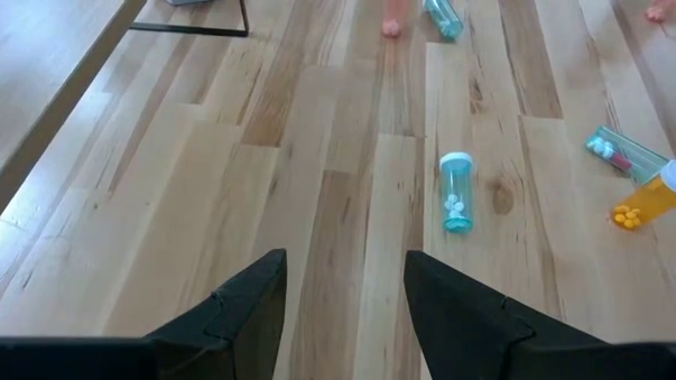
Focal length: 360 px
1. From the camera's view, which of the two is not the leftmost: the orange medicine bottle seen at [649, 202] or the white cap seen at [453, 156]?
The orange medicine bottle.
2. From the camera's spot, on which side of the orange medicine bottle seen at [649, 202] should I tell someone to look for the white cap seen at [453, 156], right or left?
Left.
